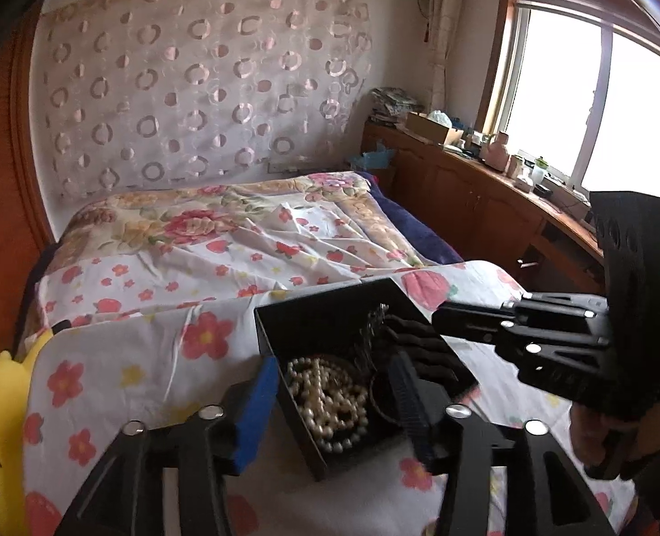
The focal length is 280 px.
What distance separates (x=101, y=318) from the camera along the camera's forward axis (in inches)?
17.09

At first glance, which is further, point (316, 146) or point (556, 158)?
point (316, 146)

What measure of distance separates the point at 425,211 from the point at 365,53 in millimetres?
1294

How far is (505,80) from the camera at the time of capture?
4.303 feet

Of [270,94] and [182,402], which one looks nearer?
[182,402]

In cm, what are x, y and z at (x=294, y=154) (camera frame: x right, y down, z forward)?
(-26.2, -84.2, 192.3)

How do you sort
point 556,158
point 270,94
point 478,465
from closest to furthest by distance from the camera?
point 478,465 → point 556,158 → point 270,94

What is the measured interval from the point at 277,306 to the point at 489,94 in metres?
2.034

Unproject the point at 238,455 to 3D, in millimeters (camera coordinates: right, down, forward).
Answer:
(-26, 52, 62)

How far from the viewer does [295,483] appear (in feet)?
0.488

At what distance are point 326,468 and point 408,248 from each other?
89.1 cm

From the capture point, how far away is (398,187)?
6.060 ft

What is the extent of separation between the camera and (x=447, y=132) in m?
1.431

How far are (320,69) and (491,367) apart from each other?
200.9 centimetres

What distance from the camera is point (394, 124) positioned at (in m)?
1.800

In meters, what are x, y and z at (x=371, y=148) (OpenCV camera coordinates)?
(0.314, -0.930, 1.999)

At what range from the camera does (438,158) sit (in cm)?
149.1

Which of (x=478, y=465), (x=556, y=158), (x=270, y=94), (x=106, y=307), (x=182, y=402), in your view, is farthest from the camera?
(x=270, y=94)

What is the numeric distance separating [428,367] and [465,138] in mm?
1870

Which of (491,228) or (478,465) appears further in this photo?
(491,228)

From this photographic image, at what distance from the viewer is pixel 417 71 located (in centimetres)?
174.4

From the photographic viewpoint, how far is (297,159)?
6.422ft

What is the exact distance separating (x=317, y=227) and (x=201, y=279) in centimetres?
45.0
